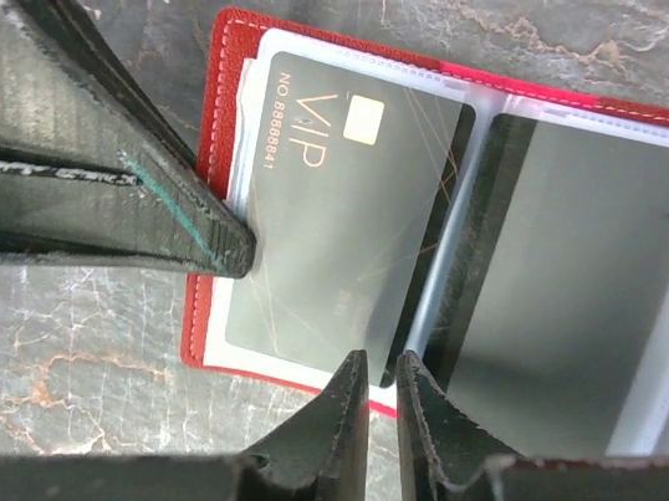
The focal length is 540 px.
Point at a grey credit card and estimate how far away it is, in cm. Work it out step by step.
Position in the image: (362, 137)
Endpoints: (295, 362), (376, 78)
Apparent span = √((376 − 295)² + (362 − 78)²) = 295 px
Physical span ≈ 8.5 cm
Depth = focal length × physical span ÷ apparent span = 540 × 8.5 ÷ 295 = 15.6 cm
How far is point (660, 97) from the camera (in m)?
0.136
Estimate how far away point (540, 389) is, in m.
0.146
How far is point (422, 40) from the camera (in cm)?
15.5
